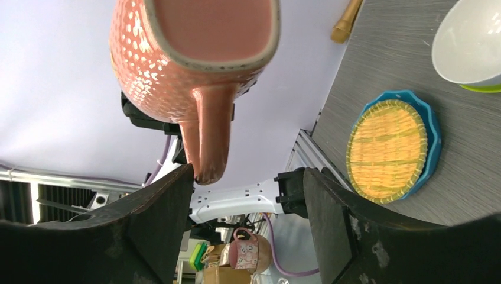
Comparing the white bowl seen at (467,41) with the blue plate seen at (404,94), the fingertips are nearer to the white bowl.
